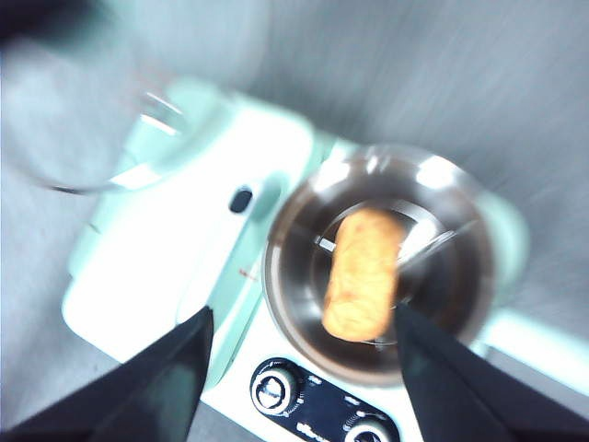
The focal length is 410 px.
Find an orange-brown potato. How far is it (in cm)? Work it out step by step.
Position in the image: (363, 278)
Edges: (352, 341), (374, 209)
Size in the image = sqrt((374 - 352)^2 + (341 - 209)^2) = 134 px
Real size ≈ 9.0 cm
Distance = focal length * real size / size in the image = 410 * 9.0 / 134 = 27.5 cm
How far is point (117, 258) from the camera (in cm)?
37.1
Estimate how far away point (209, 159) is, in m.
0.363
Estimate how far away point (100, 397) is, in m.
0.076
